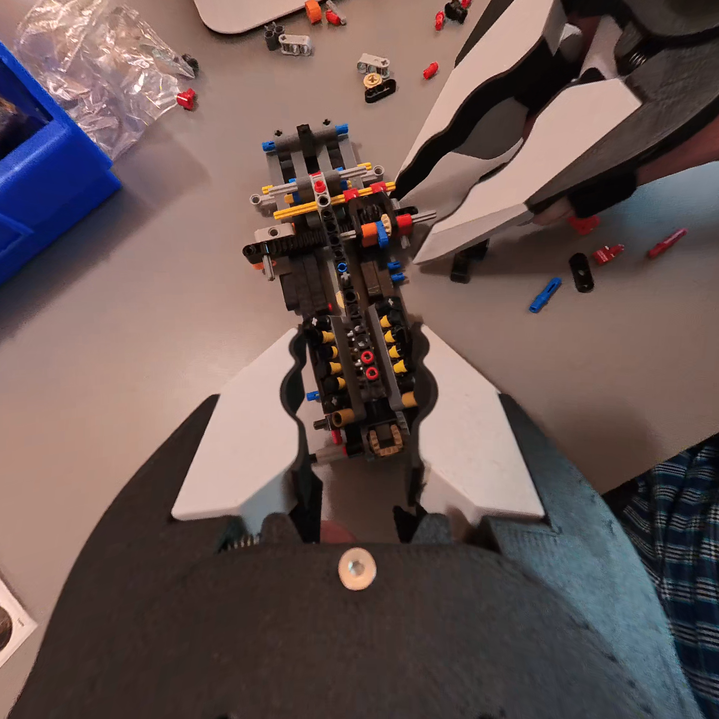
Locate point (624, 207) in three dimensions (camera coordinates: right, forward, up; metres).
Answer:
(0.161, 0.183, 0.092)

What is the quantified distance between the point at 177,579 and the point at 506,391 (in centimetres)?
16.4

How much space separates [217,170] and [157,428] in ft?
0.579

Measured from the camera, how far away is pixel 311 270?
0.566 feet

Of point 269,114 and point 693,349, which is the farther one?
point 269,114

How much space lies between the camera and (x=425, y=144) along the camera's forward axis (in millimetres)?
155

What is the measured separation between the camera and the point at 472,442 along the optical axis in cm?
7.6

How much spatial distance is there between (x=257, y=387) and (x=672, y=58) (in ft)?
0.532

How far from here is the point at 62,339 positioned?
0.634ft

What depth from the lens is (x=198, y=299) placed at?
192mm

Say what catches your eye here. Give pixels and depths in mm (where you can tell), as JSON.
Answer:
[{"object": "blue bin", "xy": [42, 182], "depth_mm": 167}, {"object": "crumpled clear bag", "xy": [105, 73]}, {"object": "grey table", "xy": [155, 350], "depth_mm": 188}]

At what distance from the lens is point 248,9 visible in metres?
0.232

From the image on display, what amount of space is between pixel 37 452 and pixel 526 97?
0.329m

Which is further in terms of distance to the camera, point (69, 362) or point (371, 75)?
point (371, 75)

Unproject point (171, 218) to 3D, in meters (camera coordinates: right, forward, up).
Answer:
(-0.128, 0.205, 0.096)

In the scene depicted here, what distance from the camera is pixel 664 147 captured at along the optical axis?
0.098 m

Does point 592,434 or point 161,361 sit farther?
point 161,361

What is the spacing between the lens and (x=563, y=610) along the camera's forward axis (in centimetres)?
4.5
